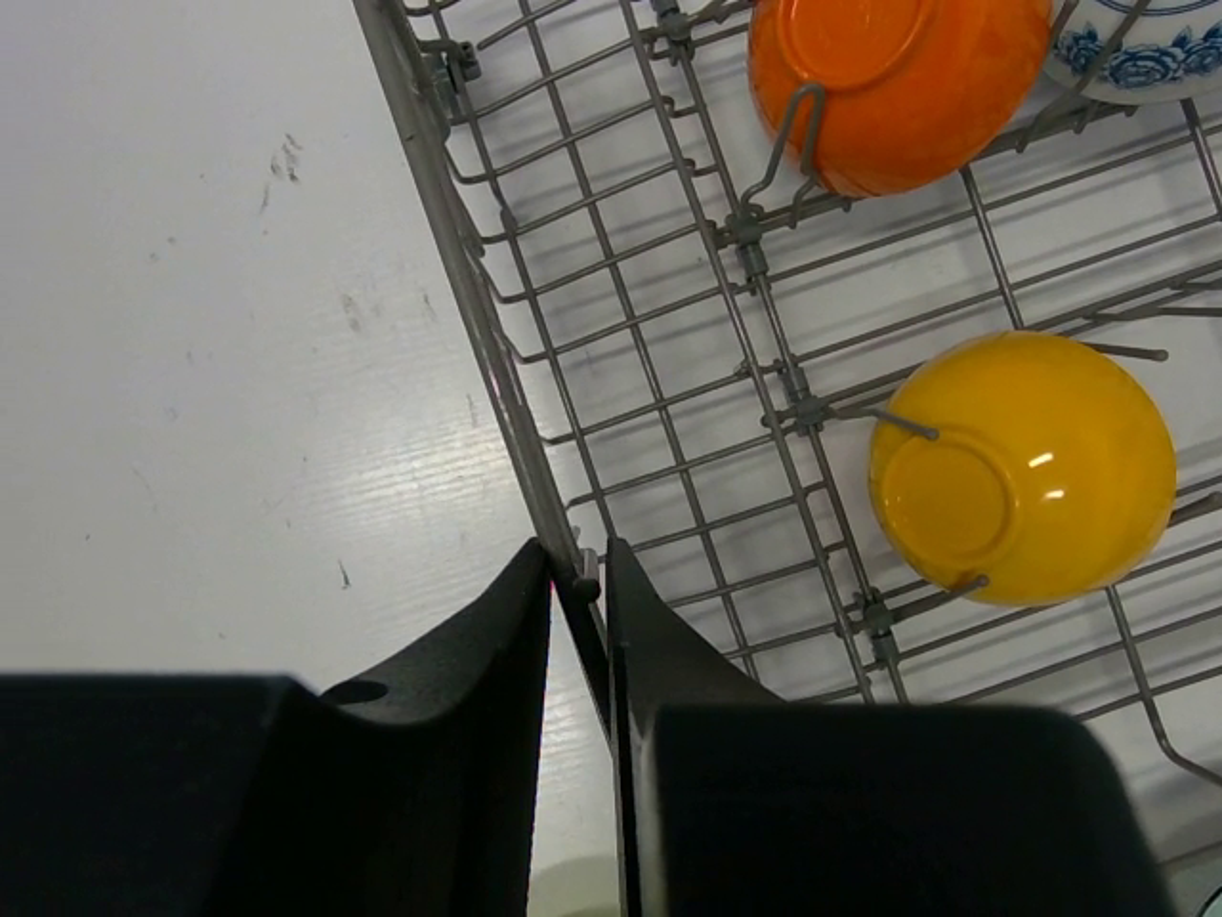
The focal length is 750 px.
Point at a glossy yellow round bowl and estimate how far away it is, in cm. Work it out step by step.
Pixel: (1041, 491)
Edges: (1022, 333), (1022, 602)
Span in pixels = 602 − 333 = 269 px
Real span ≈ 9.7 cm
Depth = focal length × real span / span in pixels = 750 × 9.7 / 269 = 27.0 cm
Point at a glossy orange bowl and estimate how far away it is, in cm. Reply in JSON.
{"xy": [923, 77], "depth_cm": 25.4}
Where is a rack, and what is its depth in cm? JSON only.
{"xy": [694, 319], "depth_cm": 37.1}
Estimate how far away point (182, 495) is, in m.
0.379
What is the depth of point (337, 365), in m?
0.379
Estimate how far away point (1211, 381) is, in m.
0.373
